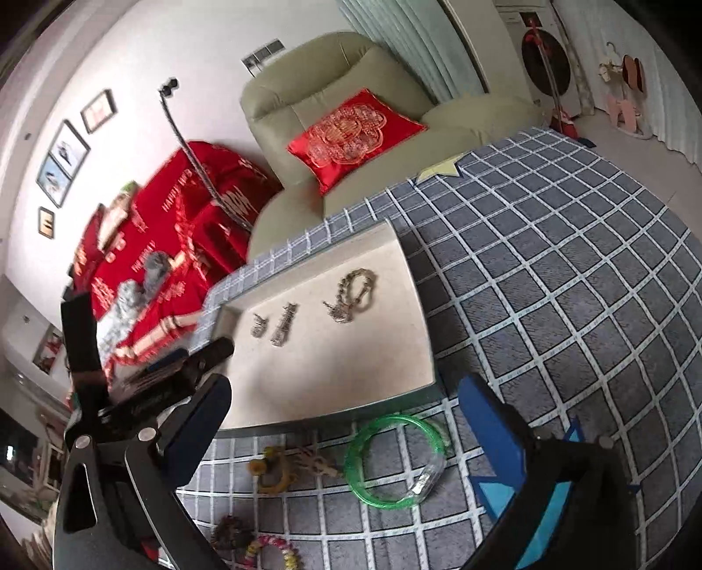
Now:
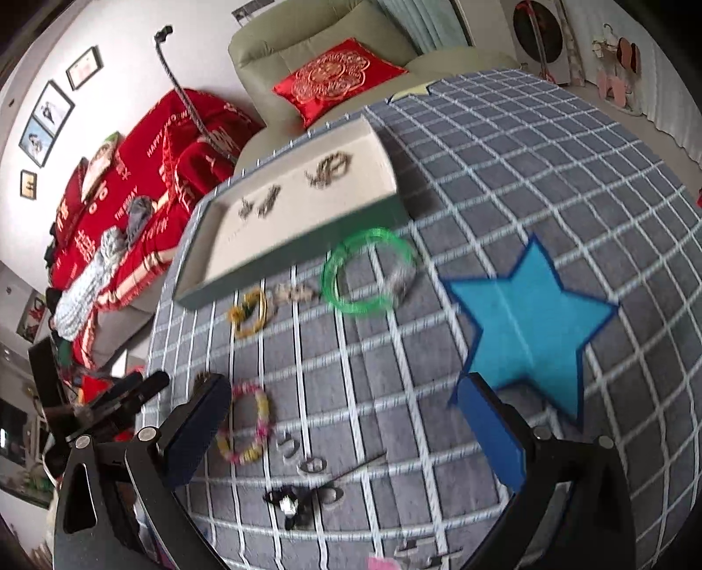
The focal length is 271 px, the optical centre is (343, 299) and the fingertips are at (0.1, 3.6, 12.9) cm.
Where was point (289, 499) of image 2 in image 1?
out of view
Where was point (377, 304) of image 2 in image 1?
[404, 506]
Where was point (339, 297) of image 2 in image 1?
[365, 481]
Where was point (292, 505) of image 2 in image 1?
out of view
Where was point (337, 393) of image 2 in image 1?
[360, 566]
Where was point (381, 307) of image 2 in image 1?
[408, 506]
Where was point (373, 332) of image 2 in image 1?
[397, 521]
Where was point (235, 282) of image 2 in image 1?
[254, 430]
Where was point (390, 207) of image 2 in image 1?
[425, 392]
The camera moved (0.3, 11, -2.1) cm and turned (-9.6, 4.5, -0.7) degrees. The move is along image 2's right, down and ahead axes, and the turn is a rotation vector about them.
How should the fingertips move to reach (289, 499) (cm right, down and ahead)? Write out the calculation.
Same point in image 1: out of view, so can't triangulate
Depth by eye ≈ 13.9 cm
Right of the camera ≈ -3.6 cm
Down from the camera ≈ 13.1 cm
Offset = (right, down, depth) − fingertips = (-3.6, 13.1, 13.9) − (0.1, 3.6, 12.9) = (-3.7, 9.5, 1.0) cm
Is that point where the fingertips would close? no
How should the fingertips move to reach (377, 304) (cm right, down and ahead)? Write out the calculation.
Same point in image 1: (404, 506)
Lens distortion: too large to triangulate
Depth by eye ≈ 18.4 cm
Right of the camera = (x − centre x) × depth / focal length = (377 − 343) × 18.4 / 271 = 2.3 cm
Down from the camera = (y − centre y) × depth / focal length = (304 − 299) × 18.4 / 271 = 0.3 cm
Offset = (right, down, depth) − fingertips = (2.3, 0.3, 18.4) − (0.1, 3.6, 12.9) = (2.2, -3.3, 5.5) cm
Is that point where the fingertips would close? no
